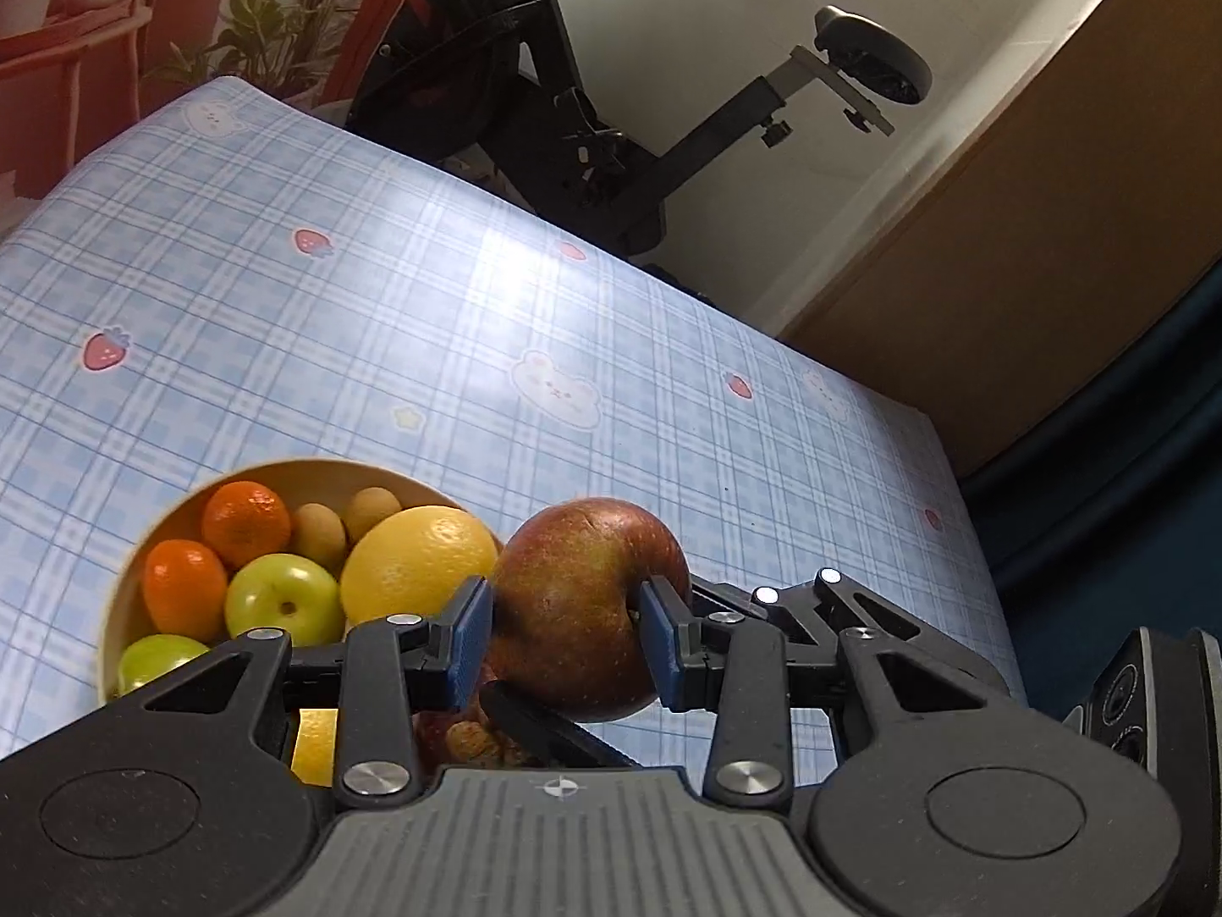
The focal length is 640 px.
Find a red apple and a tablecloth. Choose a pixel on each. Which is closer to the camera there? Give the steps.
Red apple: pixel (576, 588), depth ≈ 15.3 cm
Tablecloth: pixel (407, 309), depth ≈ 38.2 cm
Compare the depths: 15.3 < 38.2
Answer: red apple
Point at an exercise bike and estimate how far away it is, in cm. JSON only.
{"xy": [576, 123], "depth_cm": 83.6}
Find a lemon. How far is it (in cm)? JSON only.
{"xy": [415, 563], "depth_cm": 21.2}
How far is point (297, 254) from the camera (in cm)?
36.2
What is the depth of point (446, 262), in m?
0.426
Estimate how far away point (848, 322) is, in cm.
70.3
